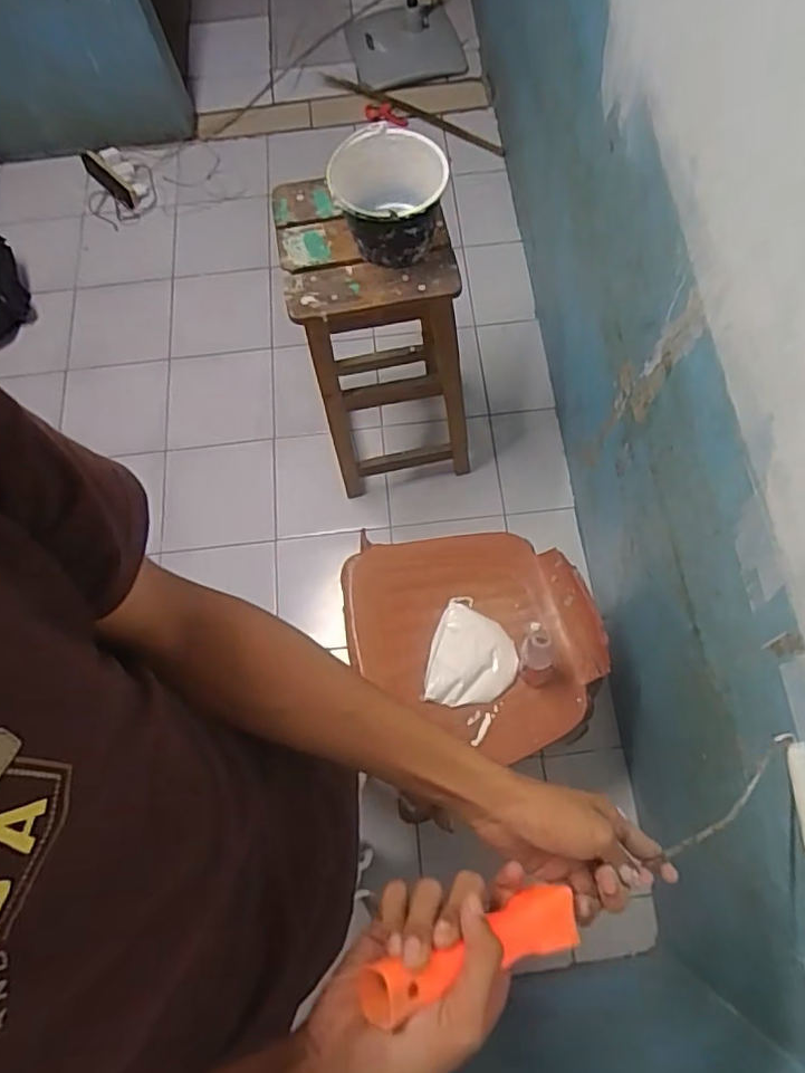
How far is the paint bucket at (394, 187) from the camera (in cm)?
105.1
